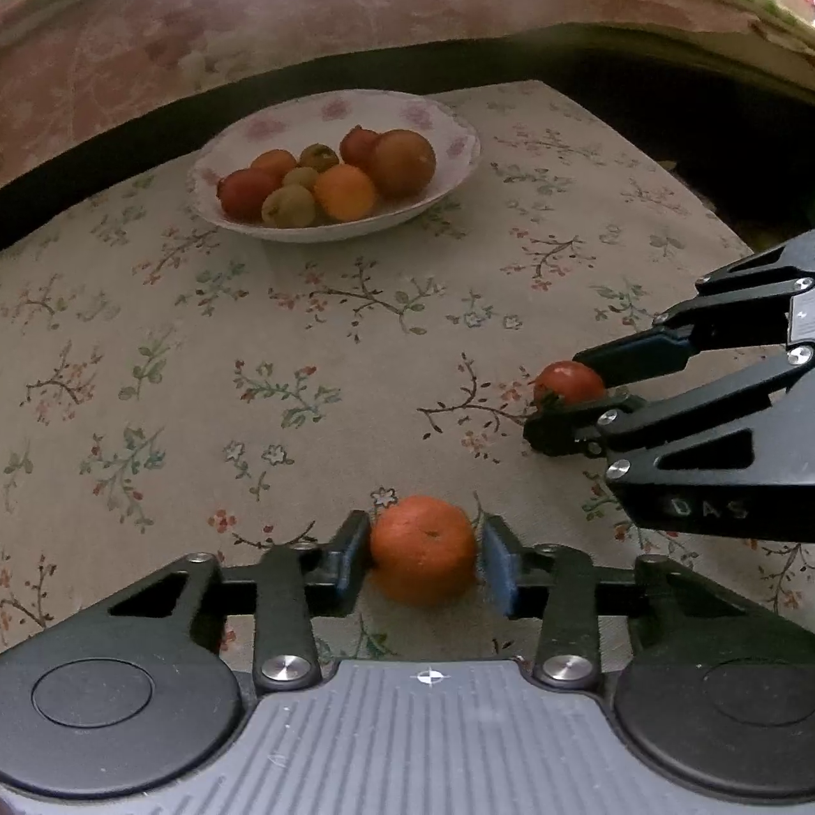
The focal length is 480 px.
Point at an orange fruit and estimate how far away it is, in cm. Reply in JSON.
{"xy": [422, 539], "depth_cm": 13.8}
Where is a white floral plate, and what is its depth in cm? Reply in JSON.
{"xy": [319, 119], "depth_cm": 29.6}
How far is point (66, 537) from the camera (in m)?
0.156
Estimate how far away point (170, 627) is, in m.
0.063
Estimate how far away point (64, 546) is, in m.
0.154
